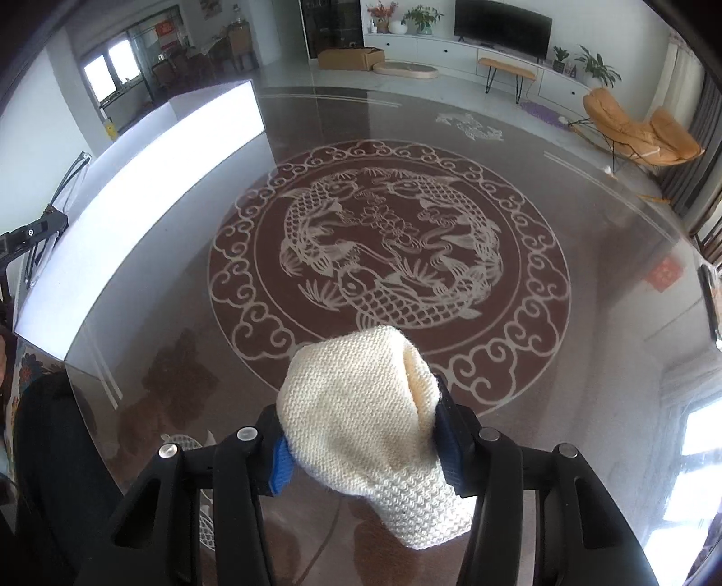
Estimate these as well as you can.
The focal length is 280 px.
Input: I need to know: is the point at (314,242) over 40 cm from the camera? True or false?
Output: False
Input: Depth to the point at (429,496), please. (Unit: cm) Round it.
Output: 9 cm
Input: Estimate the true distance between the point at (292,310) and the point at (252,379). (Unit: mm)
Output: 63 mm
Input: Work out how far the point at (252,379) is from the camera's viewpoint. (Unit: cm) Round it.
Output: 19 cm
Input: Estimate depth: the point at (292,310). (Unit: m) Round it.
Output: 0.22 m
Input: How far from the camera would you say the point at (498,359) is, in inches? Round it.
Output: 7 in
